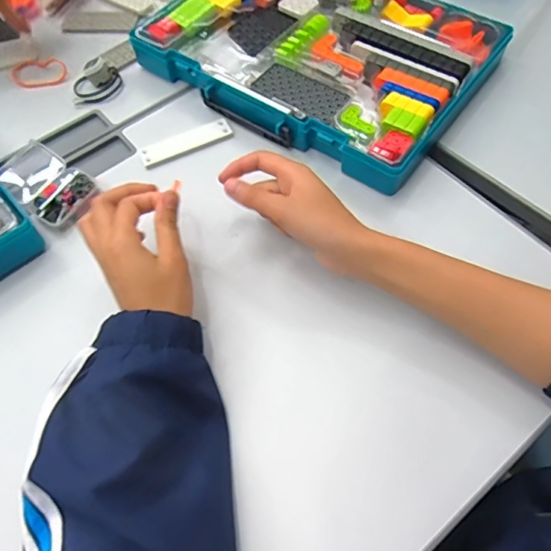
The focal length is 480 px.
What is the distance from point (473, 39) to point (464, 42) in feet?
0.040

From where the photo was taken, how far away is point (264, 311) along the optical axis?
1.350 feet

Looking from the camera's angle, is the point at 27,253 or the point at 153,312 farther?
the point at 27,253

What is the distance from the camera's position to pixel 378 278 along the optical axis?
373 millimetres

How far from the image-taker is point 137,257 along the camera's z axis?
35.5 cm

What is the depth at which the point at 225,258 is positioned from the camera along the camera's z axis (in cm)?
44.5

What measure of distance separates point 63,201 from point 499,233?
422 mm

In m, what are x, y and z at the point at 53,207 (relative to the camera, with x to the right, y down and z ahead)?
(-0.217, -0.066, 0.468)

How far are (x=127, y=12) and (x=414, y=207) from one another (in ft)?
1.532

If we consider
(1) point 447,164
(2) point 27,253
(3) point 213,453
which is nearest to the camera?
(3) point 213,453

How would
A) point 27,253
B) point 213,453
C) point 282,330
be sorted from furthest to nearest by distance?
point 27,253 > point 282,330 > point 213,453

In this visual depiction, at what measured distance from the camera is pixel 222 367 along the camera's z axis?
391mm

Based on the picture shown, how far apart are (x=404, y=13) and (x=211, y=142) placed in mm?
278

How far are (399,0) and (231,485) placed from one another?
562mm

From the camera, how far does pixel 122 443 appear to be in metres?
0.312

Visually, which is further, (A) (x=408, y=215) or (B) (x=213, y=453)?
(A) (x=408, y=215)

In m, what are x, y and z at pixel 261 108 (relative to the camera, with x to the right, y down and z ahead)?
(-0.014, -0.172, 0.495)

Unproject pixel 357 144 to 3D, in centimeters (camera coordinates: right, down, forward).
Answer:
(7.9, -12.7, 46.3)

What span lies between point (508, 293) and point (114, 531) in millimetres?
309

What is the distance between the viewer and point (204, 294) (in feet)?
1.402

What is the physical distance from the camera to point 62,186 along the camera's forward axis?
1.567ft

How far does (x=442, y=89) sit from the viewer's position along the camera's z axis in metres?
0.486

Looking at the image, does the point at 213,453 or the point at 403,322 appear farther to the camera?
the point at 403,322
